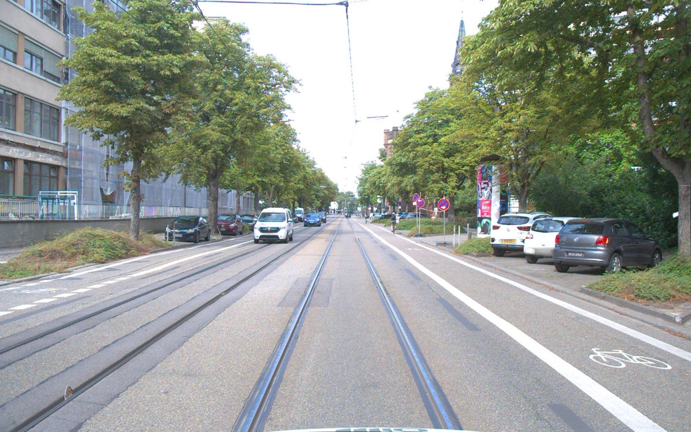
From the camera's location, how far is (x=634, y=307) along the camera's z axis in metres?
9.84

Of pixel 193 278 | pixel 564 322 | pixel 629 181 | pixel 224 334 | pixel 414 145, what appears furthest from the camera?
pixel 414 145

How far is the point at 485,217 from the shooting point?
96.4 ft

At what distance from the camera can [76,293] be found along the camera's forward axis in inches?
447

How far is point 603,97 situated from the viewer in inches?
695

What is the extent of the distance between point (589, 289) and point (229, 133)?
26710 mm

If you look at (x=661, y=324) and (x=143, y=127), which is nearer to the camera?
(x=661, y=324)

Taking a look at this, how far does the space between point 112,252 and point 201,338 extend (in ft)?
46.1

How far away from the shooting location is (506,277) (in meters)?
14.8

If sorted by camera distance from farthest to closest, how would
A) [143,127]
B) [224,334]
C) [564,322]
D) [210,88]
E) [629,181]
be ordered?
[210,88] → [629,181] → [143,127] → [564,322] → [224,334]

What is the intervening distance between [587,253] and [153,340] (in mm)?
11641

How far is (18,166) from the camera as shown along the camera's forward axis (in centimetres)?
3865

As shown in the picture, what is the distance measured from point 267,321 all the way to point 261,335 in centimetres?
91

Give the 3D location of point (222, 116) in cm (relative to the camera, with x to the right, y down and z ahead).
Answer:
(-854, -610, 3855)

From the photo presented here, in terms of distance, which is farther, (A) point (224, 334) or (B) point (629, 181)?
(B) point (629, 181)

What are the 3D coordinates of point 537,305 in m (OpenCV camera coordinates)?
(3.27, 1.56, 10.19)

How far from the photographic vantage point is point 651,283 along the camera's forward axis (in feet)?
35.2

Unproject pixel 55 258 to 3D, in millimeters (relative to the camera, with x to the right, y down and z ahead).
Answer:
(-8911, 1312, 17518)

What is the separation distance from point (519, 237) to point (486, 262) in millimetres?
2418

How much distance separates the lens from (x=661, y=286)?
1070cm

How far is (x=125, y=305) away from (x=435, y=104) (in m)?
35.7

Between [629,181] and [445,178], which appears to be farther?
[445,178]

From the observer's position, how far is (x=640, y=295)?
10449 millimetres
